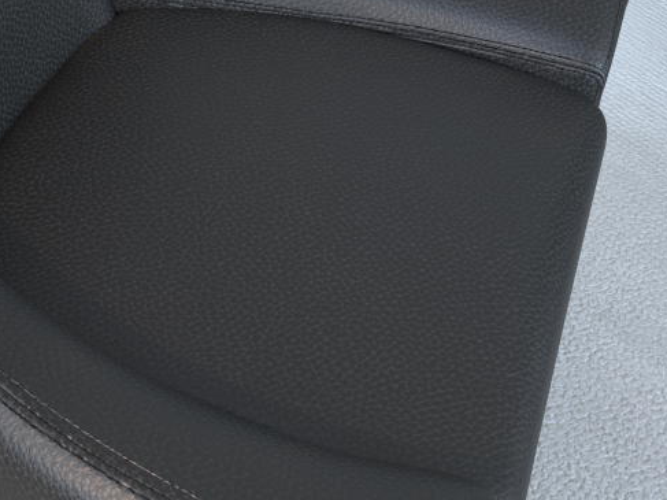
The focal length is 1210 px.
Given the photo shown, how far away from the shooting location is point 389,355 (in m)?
0.97

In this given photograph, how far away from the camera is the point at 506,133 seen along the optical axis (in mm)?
1164

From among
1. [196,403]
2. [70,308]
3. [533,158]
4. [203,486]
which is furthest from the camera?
[533,158]

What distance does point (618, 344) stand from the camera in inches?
58.0

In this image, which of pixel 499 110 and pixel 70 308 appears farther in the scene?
pixel 499 110

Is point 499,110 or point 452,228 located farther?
point 499,110

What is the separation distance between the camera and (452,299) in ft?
3.33

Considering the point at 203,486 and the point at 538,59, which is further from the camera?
the point at 538,59

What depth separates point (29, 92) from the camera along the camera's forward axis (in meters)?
1.16

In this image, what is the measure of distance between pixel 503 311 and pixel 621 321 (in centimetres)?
53

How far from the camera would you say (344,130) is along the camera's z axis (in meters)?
1.14

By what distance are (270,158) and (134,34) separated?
9.2 inches

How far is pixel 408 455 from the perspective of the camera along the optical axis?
3.02ft

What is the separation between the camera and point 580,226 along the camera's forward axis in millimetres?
1123

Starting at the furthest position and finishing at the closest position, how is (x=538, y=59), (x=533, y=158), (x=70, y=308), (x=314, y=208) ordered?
(x=538, y=59) → (x=533, y=158) → (x=314, y=208) → (x=70, y=308)

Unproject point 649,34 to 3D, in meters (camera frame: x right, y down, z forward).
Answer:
(0.51, -0.34, 1.92)

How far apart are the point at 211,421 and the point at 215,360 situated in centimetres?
10

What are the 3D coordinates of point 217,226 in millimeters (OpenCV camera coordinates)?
(-100, -20, 1043)

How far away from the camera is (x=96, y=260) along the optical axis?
101cm

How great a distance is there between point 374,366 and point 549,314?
0.56 ft

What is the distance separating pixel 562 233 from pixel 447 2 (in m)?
0.29

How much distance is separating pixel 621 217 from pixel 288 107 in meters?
0.64

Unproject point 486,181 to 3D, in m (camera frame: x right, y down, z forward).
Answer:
(0.14, -0.06, 1.11)
